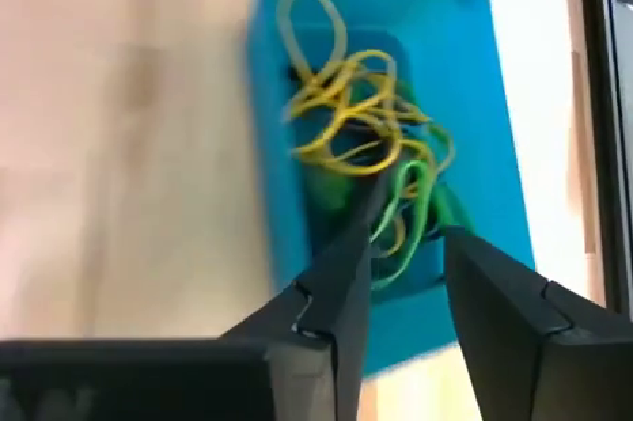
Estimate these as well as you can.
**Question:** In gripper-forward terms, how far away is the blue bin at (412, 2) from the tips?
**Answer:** 17.2cm

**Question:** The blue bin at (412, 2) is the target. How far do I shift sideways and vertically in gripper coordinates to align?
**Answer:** right: 1.0cm, then up: 5.9cm

